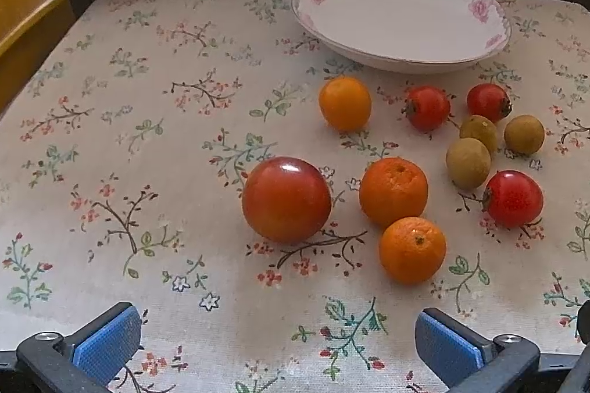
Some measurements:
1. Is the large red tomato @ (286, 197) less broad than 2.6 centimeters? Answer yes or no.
No
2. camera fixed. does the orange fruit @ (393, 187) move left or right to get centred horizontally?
Left
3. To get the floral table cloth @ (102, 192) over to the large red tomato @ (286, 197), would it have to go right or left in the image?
Right
